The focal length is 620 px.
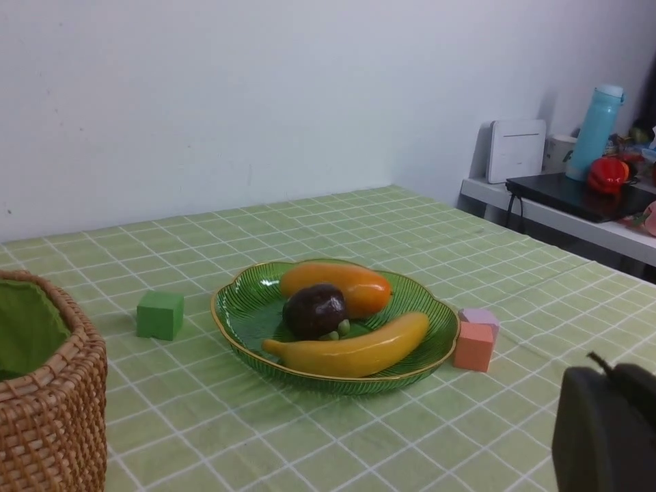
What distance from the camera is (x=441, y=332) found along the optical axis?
2.036ft

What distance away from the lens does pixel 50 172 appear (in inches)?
30.86

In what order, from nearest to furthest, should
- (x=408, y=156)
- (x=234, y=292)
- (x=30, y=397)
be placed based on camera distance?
(x=30, y=397) < (x=234, y=292) < (x=408, y=156)

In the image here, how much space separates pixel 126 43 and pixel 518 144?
917 mm

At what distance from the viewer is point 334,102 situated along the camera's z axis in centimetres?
102.9

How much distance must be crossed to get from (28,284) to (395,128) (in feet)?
2.715

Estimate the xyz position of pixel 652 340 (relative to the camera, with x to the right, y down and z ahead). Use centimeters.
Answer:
(39.4, 11.5, 73.2)

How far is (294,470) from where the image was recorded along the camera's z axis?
466 mm

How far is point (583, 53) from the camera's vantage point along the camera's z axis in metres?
1.493

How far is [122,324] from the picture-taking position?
0.624 meters

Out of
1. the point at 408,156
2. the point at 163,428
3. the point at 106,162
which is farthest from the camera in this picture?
the point at 408,156

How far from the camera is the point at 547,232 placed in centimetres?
127.6

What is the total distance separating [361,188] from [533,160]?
510 millimetres

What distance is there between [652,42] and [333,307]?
1.586 metres

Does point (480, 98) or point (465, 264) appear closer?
point (465, 264)

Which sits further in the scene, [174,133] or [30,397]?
[174,133]

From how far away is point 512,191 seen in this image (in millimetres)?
1293

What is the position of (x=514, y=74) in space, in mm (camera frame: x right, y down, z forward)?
(410, -376, 1343)

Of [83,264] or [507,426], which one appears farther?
[83,264]

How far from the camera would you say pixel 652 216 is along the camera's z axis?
3.637 feet

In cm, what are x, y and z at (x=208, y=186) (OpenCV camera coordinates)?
(-17.8, -8.9, 93.8)

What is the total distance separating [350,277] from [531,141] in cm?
93.1

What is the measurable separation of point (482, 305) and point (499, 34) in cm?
71.9
